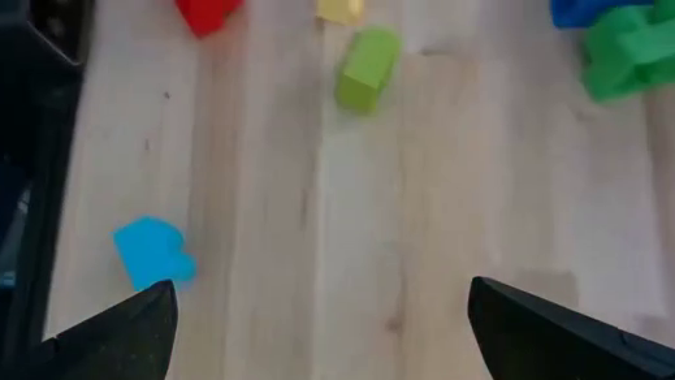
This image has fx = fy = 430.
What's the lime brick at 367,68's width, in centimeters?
2.5 cm

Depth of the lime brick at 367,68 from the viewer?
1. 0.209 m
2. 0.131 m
1.

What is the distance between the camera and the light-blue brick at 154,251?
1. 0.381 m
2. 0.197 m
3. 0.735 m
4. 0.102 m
2.

